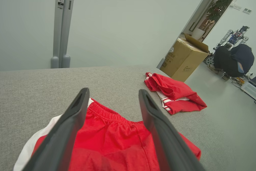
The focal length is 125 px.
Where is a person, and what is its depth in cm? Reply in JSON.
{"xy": [233, 61], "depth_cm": 173.6}
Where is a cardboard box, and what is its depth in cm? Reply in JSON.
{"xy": [184, 61], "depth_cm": 97.9}
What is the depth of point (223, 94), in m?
1.530
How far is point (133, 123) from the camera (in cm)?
22.5
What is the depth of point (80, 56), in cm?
66.7
